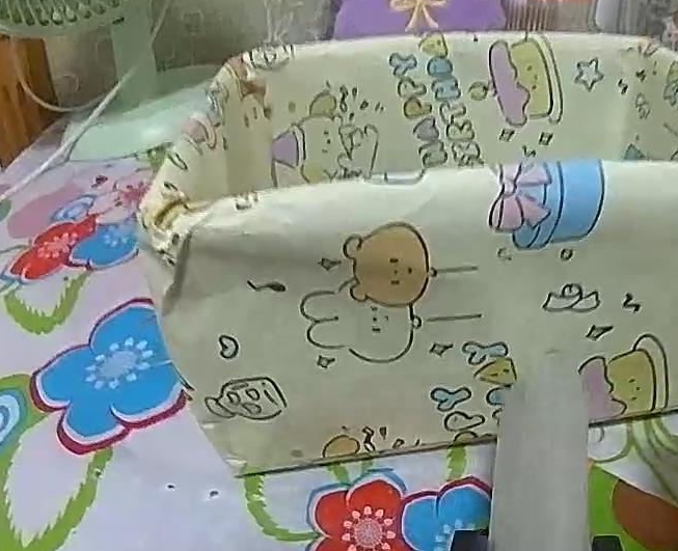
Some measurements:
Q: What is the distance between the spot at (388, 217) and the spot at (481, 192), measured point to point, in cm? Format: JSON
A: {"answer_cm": 2.2}
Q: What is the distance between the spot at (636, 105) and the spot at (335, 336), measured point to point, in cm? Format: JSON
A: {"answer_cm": 19.7}
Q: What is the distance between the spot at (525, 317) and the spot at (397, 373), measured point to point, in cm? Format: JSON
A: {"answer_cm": 3.9}
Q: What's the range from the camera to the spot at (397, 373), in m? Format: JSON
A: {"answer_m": 0.176}
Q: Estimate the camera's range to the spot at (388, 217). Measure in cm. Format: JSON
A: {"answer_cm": 14.4}
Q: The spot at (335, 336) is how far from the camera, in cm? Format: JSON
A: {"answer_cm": 16.7}
